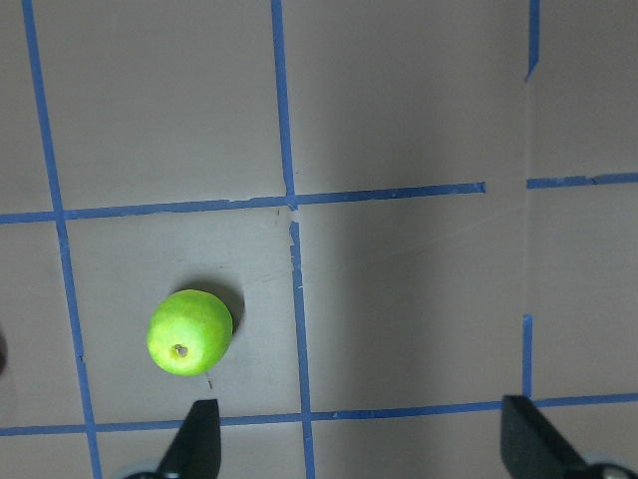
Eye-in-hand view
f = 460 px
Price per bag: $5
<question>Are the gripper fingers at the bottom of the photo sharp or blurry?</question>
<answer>They look blurry compared with the surface.</answer>
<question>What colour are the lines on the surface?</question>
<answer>The lines are blue.</answer>
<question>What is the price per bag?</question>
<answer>$5</answer>
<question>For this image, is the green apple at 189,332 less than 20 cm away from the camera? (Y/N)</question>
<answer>N.</answer>
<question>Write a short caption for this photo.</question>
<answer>A round fruit sits on a flat surface marked with a grid of tape, with gripper fingers at the bottom edge.</answer>
